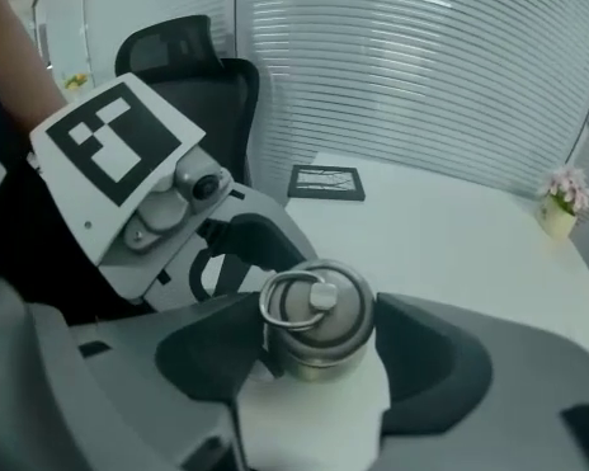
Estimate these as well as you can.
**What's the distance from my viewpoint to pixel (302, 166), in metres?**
0.428 metres

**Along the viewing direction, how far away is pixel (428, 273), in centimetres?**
25.2 centimetres

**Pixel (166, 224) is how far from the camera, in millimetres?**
99 millimetres

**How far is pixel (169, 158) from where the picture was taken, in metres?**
0.094 metres

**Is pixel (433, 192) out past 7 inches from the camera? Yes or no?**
yes

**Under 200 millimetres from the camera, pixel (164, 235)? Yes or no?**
yes

